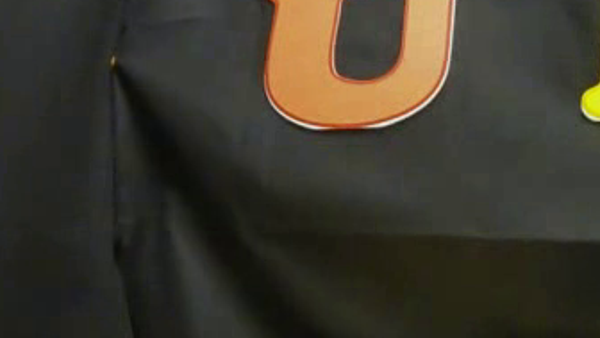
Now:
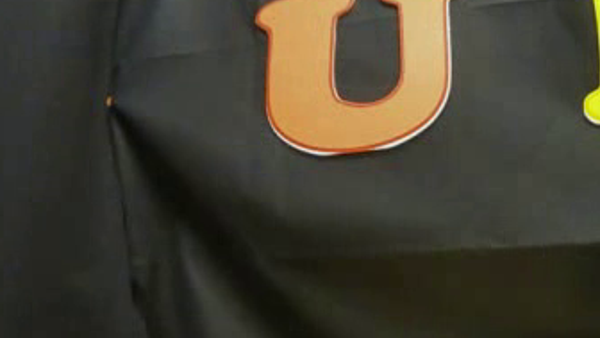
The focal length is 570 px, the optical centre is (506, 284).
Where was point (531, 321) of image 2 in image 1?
[504, 315]
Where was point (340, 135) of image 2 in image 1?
[334, 110]
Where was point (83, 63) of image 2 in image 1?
[91, 22]
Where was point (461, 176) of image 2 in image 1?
[450, 162]
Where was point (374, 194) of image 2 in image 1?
[361, 172]
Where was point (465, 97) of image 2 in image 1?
[462, 82]
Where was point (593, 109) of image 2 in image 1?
[591, 106]
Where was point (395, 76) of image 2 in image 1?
[395, 55]
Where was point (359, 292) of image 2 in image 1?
[336, 271]
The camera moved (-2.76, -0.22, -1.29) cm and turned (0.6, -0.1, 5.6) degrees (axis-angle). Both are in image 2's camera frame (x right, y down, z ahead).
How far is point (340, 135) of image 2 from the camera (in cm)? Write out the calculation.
Match in image 1: (334, 110)
Lens distortion: too large to triangulate
Estimated depth ~ 71.2 cm
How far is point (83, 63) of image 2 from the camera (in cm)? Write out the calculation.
Match in image 1: (91, 22)
Lens distortion: too large to triangulate
Estimated depth ~ 61.5 cm
